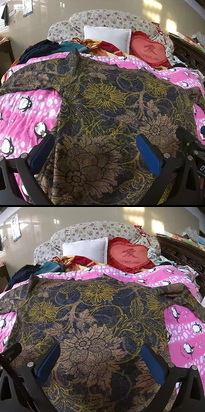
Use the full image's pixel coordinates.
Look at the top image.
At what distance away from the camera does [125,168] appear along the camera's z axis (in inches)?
5.78

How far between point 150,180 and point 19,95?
1.345ft

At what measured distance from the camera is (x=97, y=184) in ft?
0.403

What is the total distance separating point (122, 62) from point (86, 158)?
1.480 ft

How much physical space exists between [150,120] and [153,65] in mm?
633

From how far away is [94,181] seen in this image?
0.408 ft

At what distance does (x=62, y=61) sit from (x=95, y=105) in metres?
0.194

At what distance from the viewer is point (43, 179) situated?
0.318 ft

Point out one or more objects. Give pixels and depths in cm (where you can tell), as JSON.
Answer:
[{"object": "pink penguin quilt", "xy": [17, 113], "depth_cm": 18.8}, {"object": "dark floral garment", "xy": [105, 101], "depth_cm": 22.7}, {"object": "red heart cushion", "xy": [148, 48], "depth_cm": 66.3}, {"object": "carved dark headboard", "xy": [190, 54]}, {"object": "white pillow", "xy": [107, 36], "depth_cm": 63.6}]

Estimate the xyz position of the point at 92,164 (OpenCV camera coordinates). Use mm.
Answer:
(-15, 106, 142)

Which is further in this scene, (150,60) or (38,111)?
(150,60)

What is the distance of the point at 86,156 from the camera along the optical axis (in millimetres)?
148

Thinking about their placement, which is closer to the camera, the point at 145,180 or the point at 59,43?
the point at 145,180

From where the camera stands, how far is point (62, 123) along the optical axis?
0.166 m

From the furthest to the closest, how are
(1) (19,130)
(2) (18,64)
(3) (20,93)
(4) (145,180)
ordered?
(2) (18,64)
(3) (20,93)
(1) (19,130)
(4) (145,180)

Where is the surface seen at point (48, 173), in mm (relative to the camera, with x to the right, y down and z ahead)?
(-86, 117, 107)

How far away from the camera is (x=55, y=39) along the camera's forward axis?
27.29 inches

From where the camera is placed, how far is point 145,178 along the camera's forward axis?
0.131 m
